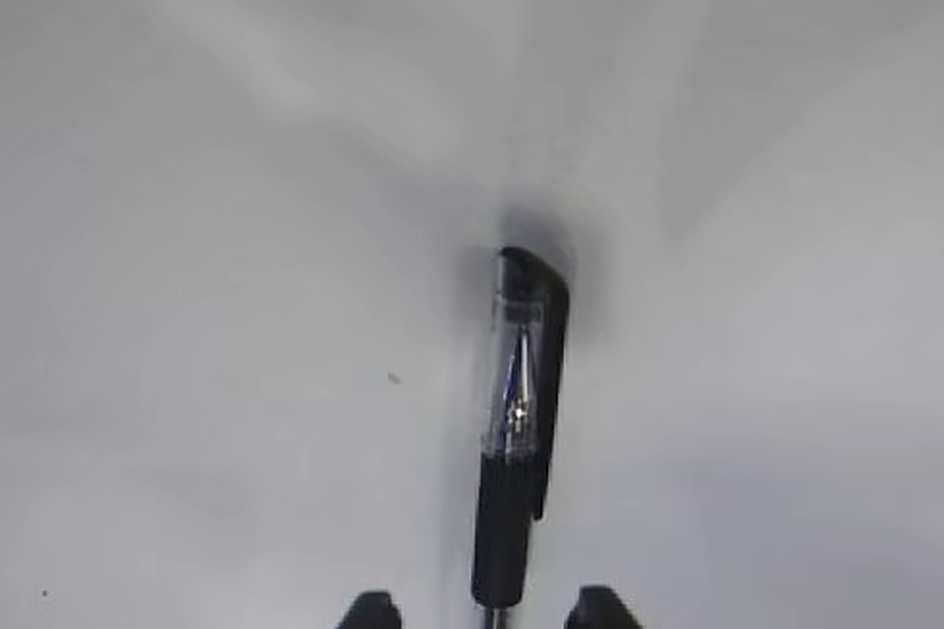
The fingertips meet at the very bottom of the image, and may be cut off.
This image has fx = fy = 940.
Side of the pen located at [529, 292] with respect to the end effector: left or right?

To line up with the pen located at [529, 292], the gripper must shift right.

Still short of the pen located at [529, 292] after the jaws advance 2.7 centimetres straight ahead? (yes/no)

yes

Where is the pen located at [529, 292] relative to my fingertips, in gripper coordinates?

The TCP reaches the pen located at [529, 292] after a tool-frame translation of 1.0 centimetres right, 2.6 centimetres up and 5.6 centimetres forward.

